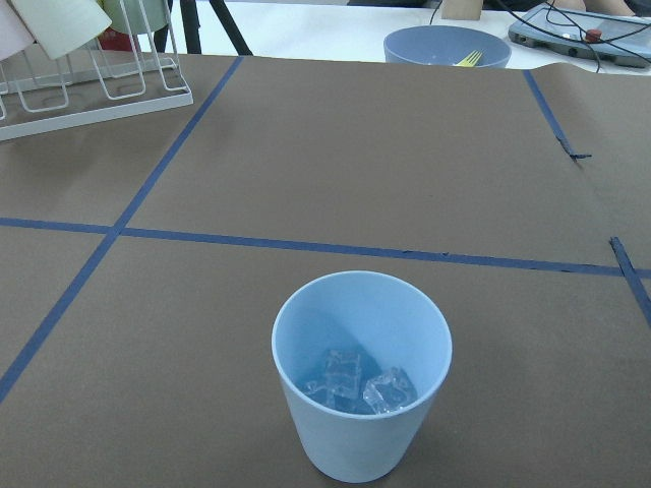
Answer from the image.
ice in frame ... yep
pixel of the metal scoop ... not in the image
